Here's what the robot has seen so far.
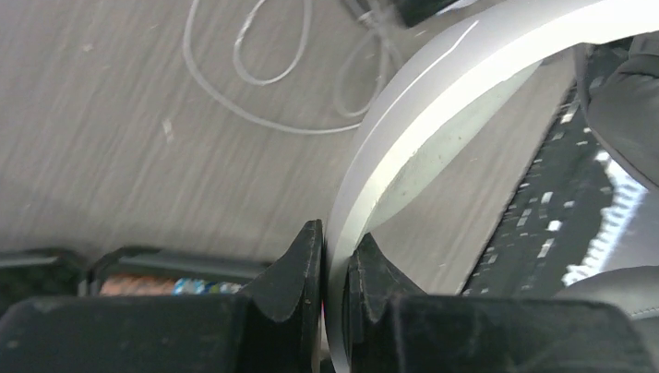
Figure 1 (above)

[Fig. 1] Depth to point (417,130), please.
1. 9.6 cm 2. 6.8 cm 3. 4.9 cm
1. 9.6 cm
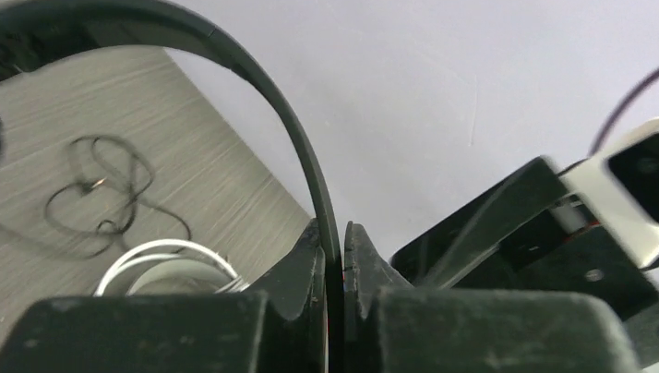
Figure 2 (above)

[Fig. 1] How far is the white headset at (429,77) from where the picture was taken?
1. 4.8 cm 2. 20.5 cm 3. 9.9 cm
3. 9.9 cm
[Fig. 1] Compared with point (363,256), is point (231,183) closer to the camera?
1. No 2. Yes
1. No
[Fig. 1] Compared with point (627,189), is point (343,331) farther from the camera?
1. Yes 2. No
2. No
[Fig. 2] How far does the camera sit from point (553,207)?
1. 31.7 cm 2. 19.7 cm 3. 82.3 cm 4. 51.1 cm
2. 19.7 cm
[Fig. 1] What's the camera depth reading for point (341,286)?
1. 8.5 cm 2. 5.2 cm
1. 8.5 cm
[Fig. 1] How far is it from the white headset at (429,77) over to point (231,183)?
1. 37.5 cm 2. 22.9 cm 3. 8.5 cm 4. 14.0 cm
1. 37.5 cm
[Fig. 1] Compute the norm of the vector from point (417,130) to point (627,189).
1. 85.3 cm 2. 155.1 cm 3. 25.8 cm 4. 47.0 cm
4. 47.0 cm
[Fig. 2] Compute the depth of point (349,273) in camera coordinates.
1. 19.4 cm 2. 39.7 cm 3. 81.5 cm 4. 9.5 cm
4. 9.5 cm
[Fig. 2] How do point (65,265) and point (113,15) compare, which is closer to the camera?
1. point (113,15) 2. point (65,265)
1. point (113,15)
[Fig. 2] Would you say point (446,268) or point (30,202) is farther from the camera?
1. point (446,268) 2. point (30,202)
2. point (30,202)
